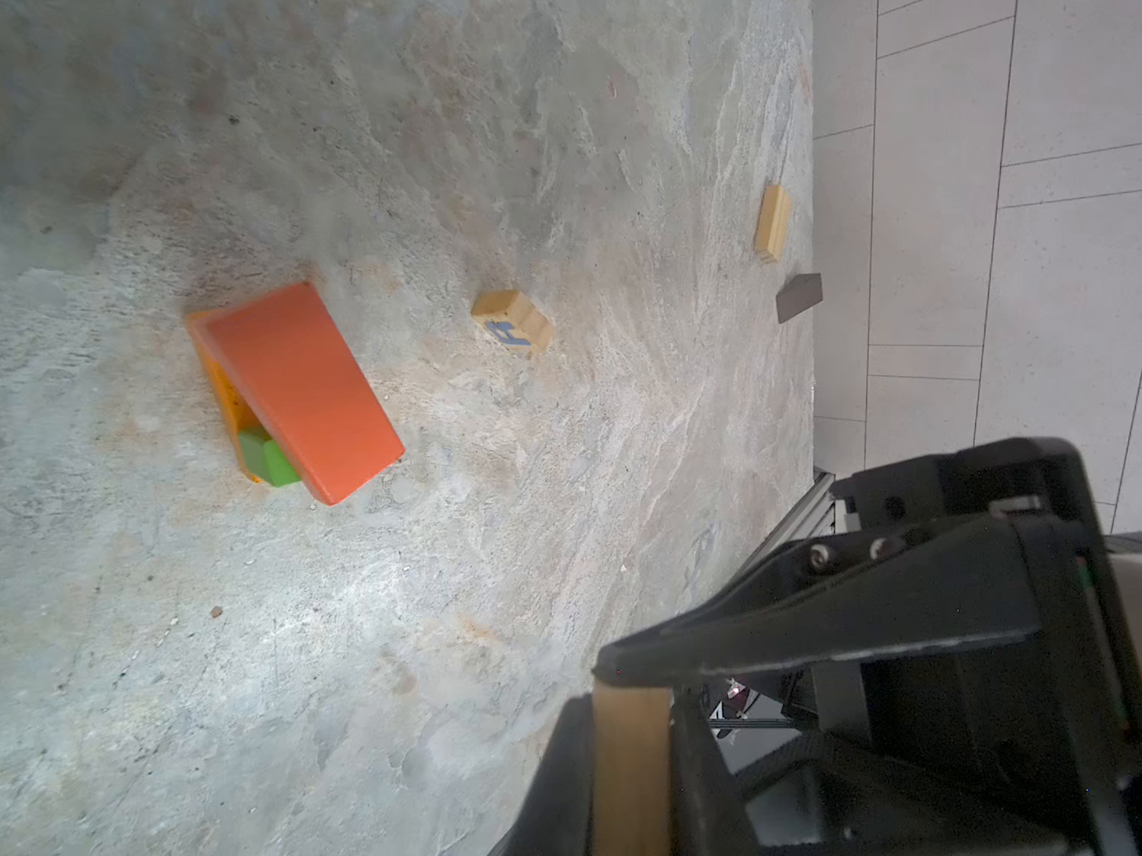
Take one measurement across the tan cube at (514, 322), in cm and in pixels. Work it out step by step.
Physical size: about 3.9 cm
Endpoints: (485, 293), (543, 351)
Size in the image = sqrt((543 - 485)^2 + (351 - 293)^2) = 82 px
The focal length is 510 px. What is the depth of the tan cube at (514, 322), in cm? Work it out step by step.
Distance = focal length * physical size / size in the image = 510 * 3.9 / 82 = 24.3 cm
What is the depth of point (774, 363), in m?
0.56
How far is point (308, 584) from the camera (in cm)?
21.8
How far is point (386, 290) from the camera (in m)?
0.23
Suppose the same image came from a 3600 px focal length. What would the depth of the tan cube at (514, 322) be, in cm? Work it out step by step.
Distance = focal length * physical size / size in the image = 3600 * 3.9 / 82 = 171.2 cm
